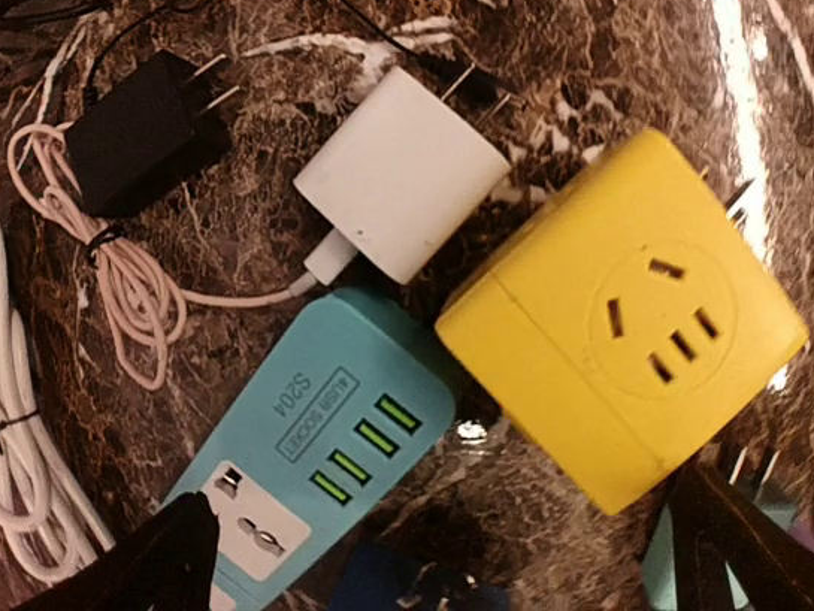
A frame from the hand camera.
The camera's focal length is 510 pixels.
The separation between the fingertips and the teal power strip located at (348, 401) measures 4 cm.
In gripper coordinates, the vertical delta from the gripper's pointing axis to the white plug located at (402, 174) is 5 cm up.
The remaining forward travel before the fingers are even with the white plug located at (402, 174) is 6 cm.
